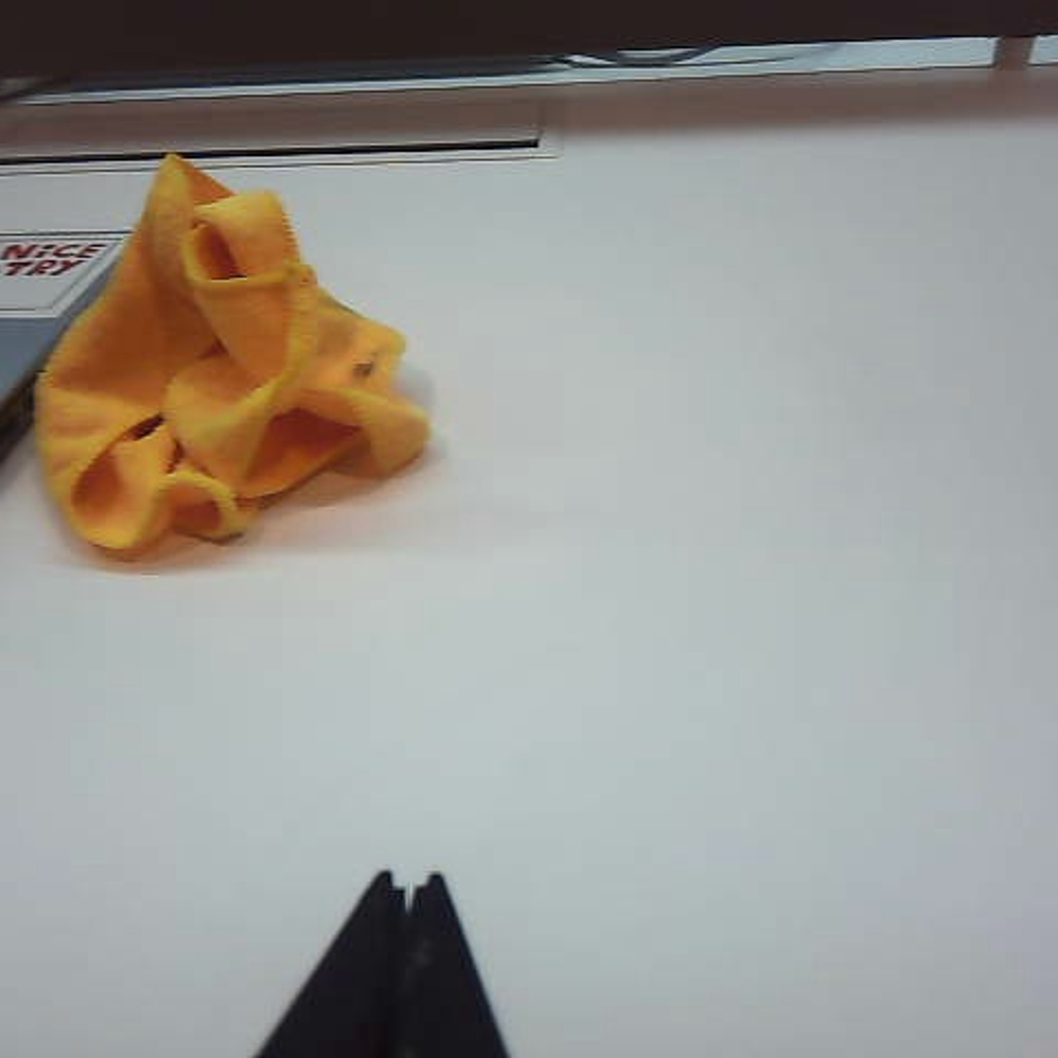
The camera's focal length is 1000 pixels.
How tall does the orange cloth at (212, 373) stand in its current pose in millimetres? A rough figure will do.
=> 76
